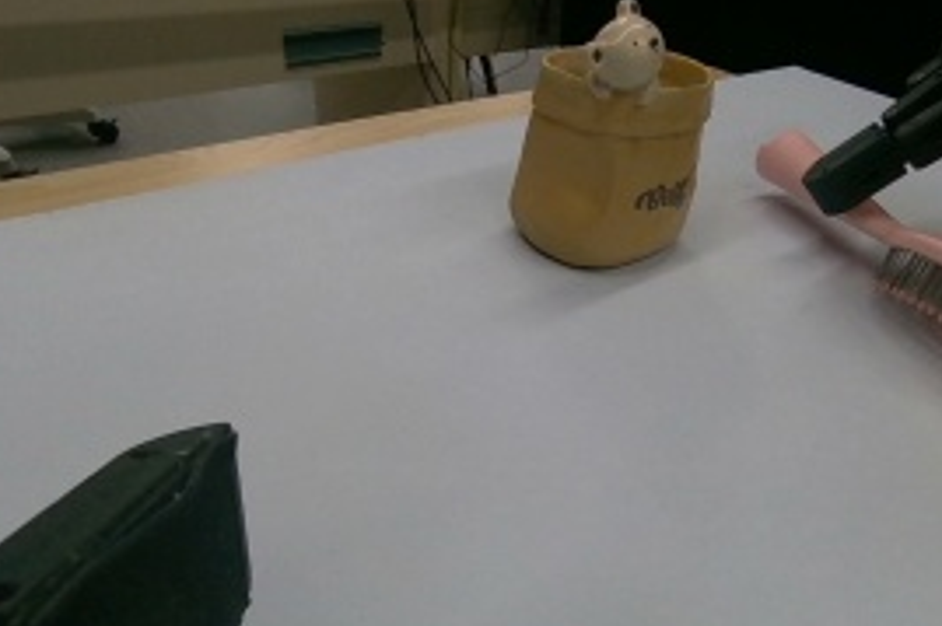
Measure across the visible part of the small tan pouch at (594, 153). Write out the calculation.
Real size ≈ 7.4 cm
Endpoints: (525, 140), (693, 172)
Apparent size = √((693 - 525)² + (172 - 140)²) = 171 px
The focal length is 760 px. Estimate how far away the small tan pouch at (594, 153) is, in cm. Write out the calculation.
Distance = focal length × real size / apparent size = 760 × 7.4 / 171 = 32.9 cm
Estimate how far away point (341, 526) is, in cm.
20.9
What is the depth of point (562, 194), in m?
0.321
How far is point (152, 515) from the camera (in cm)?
7.0
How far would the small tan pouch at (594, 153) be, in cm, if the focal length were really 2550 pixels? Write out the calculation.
Distance = focal length × real size / apparent size = 2550 × 7.4 / 171 = 110.4 cm
